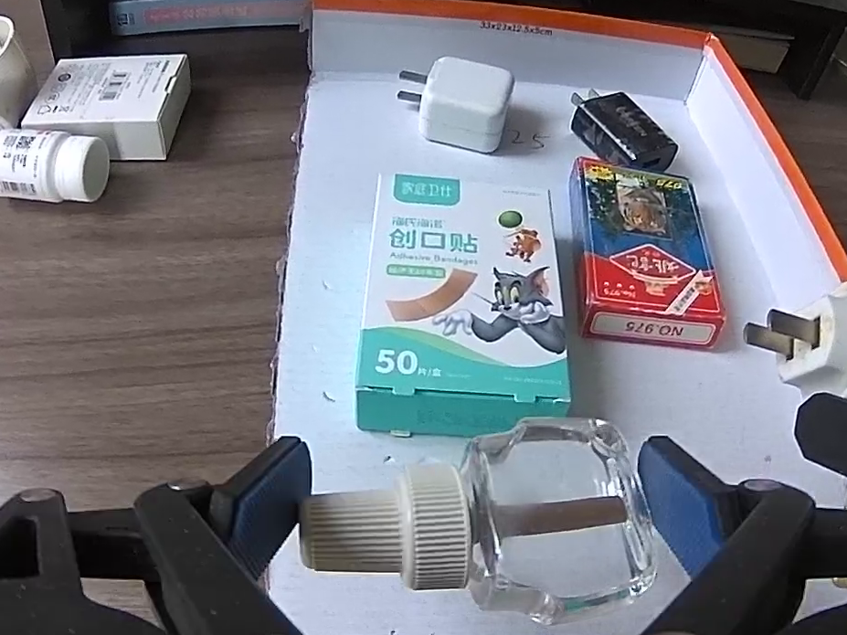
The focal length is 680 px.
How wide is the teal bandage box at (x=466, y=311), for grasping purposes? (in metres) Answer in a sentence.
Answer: The width across the teal bandage box at (x=466, y=311) works out to 0.068 m.
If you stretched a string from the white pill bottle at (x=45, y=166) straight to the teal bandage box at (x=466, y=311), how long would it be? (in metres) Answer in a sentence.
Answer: In the real scene, the white pill bottle at (x=45, y=166) and the teal bandage box at (x=466, y=311) are separated by 0.195 m, point to point.
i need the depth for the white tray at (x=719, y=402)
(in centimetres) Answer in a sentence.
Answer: The white tray at (x=719, y=402) lies at roughly 25.6 cm from the camera.
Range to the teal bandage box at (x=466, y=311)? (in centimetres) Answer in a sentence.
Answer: In this image, the depth of the teal bandage box at (x=466, y=311) is roughly 22.8 cm.
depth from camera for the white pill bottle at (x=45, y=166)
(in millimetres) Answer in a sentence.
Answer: The range from the camera to the white pill bottle at (x=45, y=166) is 249 mm.
